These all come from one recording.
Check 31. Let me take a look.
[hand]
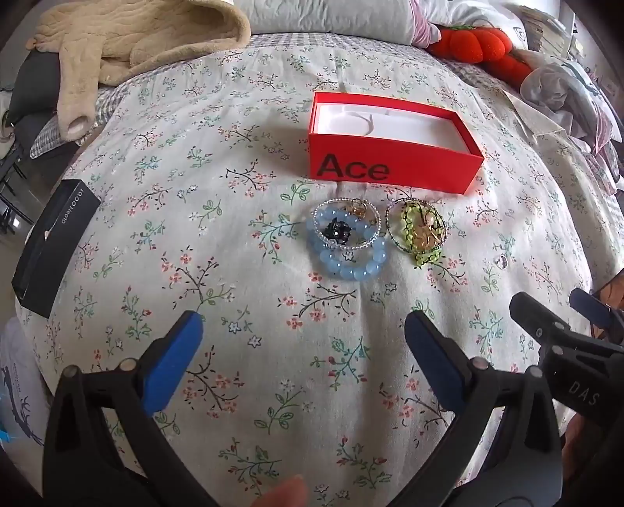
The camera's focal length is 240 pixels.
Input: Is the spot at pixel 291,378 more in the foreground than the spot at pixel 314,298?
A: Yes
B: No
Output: A
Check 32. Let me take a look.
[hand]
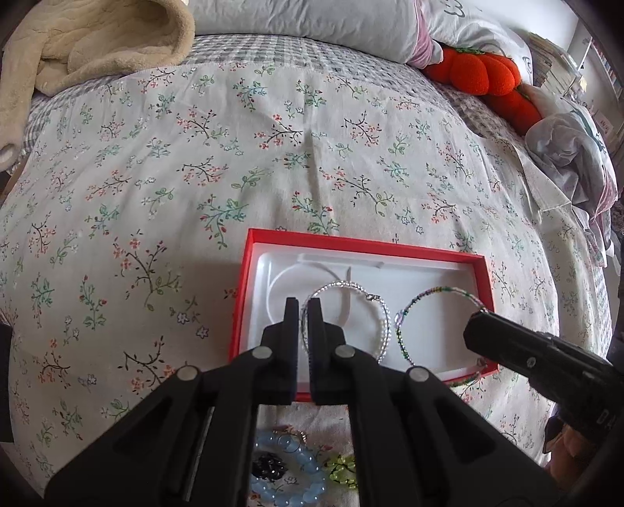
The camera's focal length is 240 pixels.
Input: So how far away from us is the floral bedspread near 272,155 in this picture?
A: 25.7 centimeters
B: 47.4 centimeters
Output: A
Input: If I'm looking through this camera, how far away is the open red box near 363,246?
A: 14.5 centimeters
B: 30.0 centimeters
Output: A
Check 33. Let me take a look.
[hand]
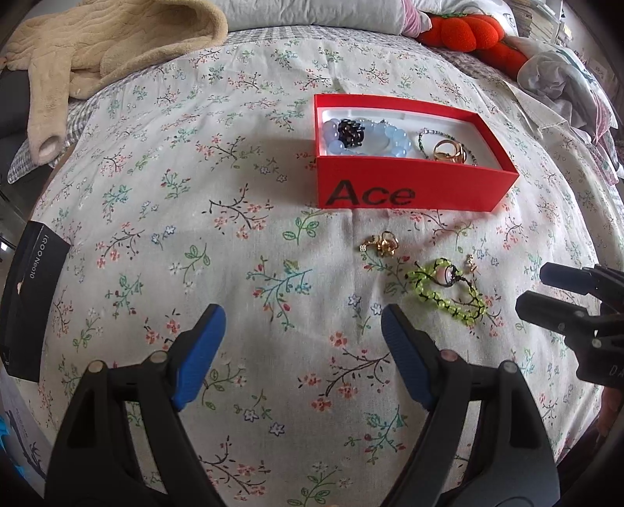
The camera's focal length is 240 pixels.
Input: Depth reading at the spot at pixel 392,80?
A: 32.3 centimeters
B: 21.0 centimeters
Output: A
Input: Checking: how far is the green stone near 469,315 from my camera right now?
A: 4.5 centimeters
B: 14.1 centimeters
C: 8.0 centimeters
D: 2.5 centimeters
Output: B
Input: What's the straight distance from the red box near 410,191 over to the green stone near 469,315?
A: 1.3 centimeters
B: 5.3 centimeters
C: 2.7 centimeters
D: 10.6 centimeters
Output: D
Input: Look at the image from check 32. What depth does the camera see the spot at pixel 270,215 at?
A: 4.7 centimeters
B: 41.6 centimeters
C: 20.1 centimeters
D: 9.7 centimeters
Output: C
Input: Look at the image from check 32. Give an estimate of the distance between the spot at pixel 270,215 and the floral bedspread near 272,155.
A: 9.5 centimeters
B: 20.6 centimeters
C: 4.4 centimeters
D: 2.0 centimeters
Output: A
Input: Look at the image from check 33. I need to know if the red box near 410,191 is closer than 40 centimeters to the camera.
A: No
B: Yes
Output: B
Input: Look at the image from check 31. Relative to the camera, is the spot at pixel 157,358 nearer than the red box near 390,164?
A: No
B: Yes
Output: B
